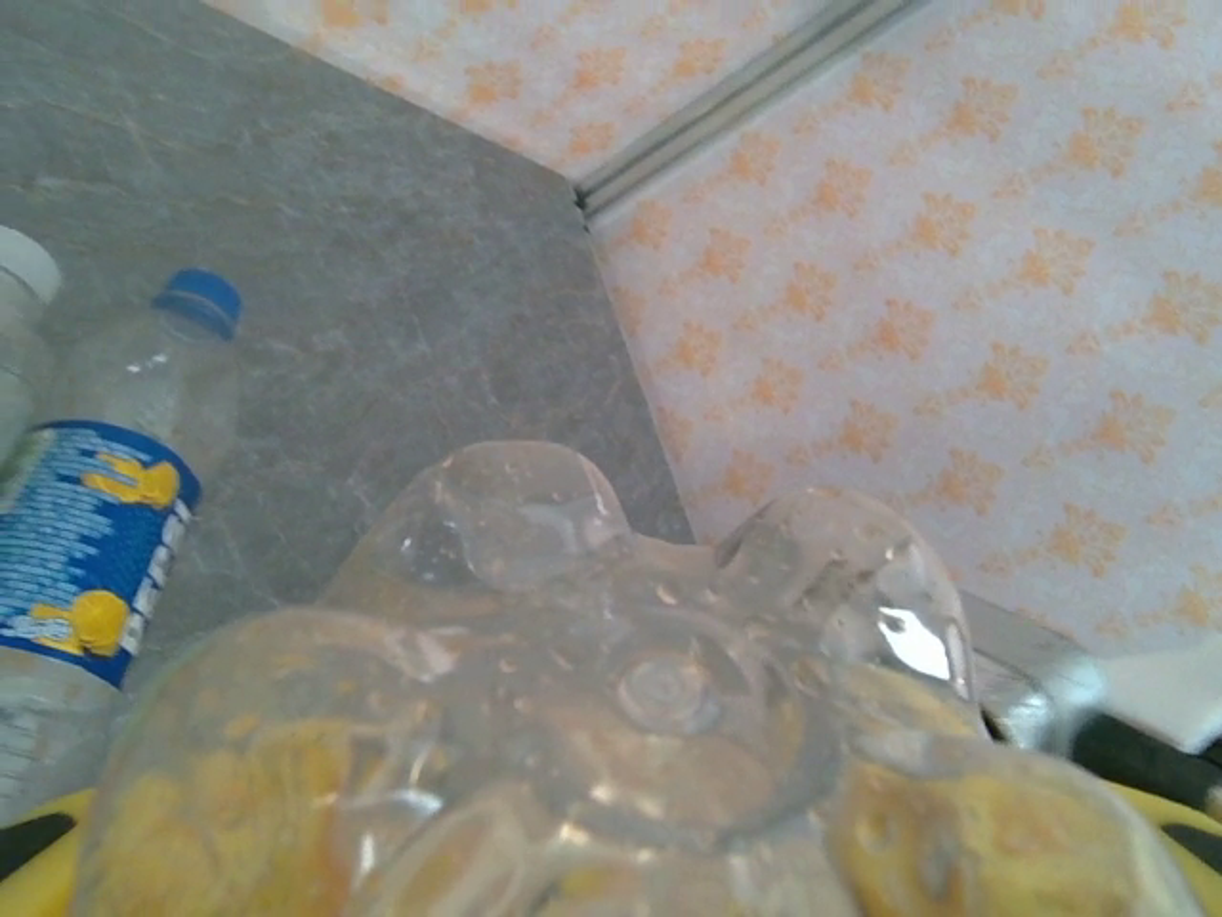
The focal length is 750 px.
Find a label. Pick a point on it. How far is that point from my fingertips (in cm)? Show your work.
Where the fingertips would meet: at (611, 738), depth ≈ 9.4 cm
Label: at (100, 501), depth ≈ 23.2 cm
Forward = object depth - fingertip depth = 23.2 - 9.4 = 13.8 cm
Right of the fingertips ≈ -15.7 cm
Down from the fingertips ≈ -2.2 cm
Straight-line distance = √(forward² + right² + down²) = √(13.8² + (-15.7)² + (-2.2)²) = 21.0 cm
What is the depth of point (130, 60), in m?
0.374
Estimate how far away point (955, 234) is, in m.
0.626
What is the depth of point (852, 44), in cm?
65.6
